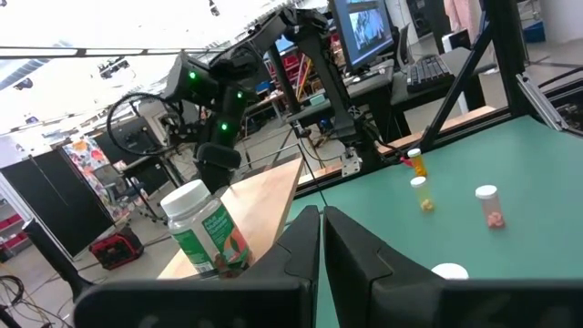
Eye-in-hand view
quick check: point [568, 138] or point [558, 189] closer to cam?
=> point [558, 189]
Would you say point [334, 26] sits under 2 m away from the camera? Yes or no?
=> Yes.
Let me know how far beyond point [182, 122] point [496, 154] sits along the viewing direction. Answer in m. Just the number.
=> 0.141
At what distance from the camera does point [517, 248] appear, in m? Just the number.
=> 0.393
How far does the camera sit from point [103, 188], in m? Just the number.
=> 3.491
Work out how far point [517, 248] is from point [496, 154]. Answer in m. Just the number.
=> 0.271
